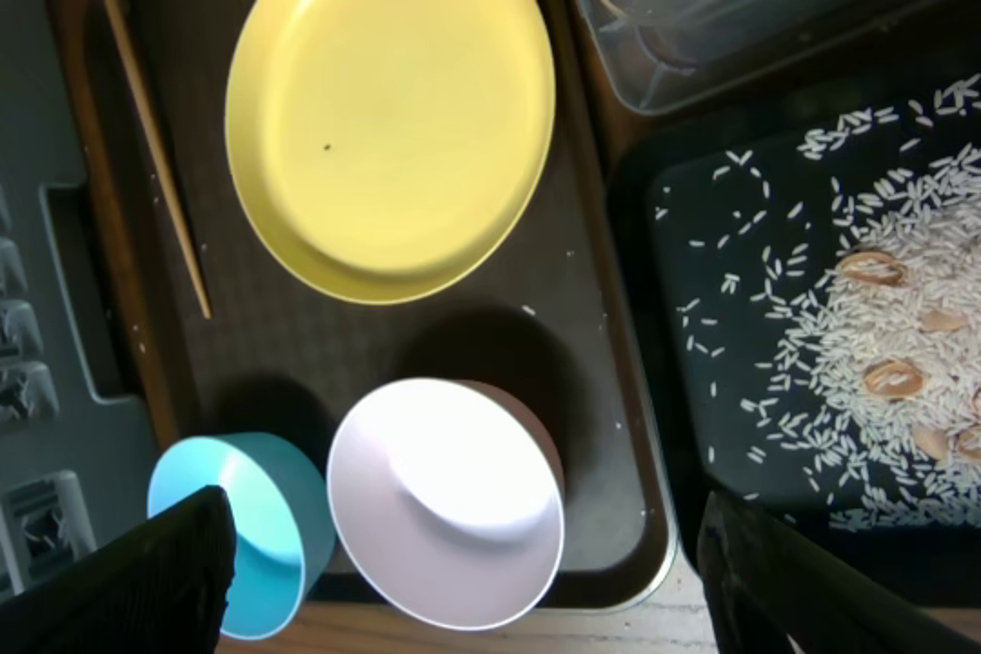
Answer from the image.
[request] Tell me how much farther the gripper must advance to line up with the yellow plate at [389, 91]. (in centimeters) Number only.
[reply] 25.0
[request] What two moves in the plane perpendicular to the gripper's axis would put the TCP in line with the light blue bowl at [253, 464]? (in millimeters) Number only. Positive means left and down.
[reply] [110, 126]
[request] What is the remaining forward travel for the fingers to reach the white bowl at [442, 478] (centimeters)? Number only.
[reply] 18.1
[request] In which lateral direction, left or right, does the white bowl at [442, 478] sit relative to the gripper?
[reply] left
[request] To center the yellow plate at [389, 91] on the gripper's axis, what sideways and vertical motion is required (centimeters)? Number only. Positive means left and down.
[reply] [3.7, -5.4]
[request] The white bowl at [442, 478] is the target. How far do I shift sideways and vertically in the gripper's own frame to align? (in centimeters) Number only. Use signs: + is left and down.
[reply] [1.0, 13.5]
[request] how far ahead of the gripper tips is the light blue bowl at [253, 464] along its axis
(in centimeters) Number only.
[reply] 18.0
